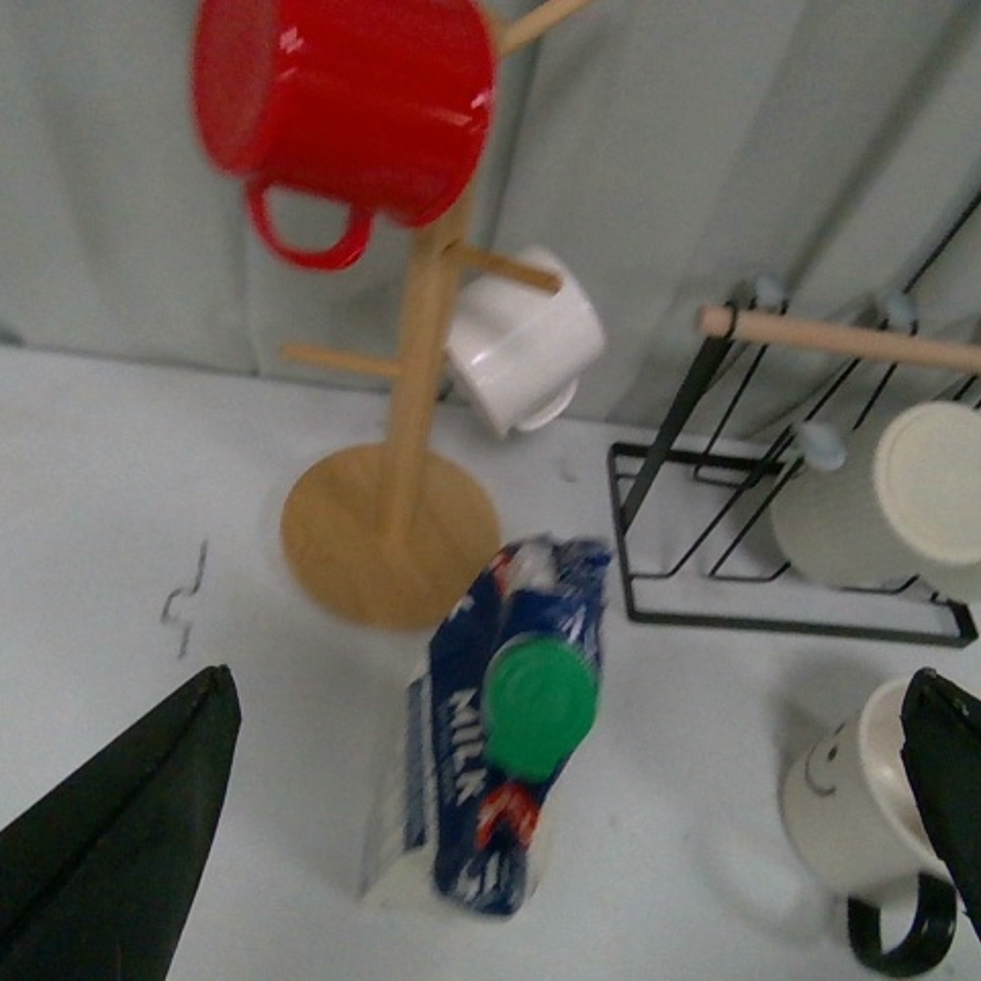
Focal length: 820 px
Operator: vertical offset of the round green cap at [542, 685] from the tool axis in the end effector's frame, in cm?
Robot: Down by 7.9 centimetres
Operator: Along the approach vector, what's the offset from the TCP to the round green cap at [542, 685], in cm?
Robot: Roughly 8.4 centimetres
